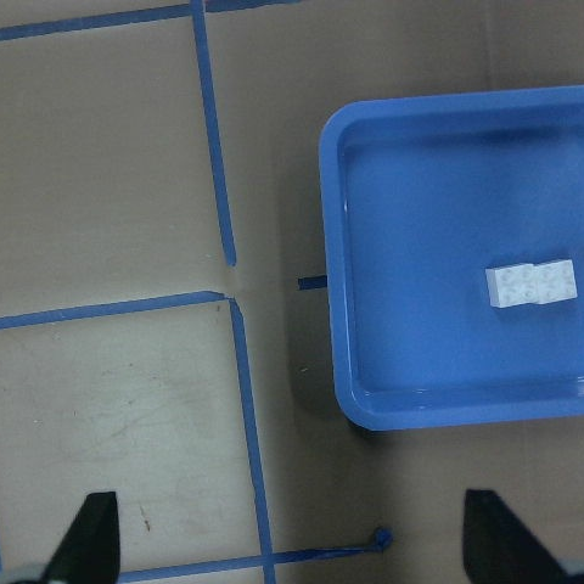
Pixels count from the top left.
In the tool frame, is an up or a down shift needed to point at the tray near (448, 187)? up
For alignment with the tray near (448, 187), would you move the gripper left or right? right
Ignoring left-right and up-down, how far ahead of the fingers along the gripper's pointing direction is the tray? about 33.1 cm
